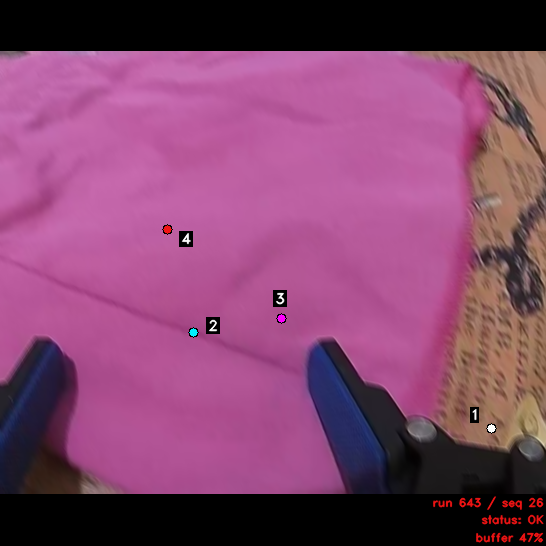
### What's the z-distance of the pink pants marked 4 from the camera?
It's about 13.5 centimeters away.

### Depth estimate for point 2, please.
11.8 centimeters.

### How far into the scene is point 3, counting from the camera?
Around 12.4 centimeters.

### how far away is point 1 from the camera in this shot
Maybe 12.7 centimeters.

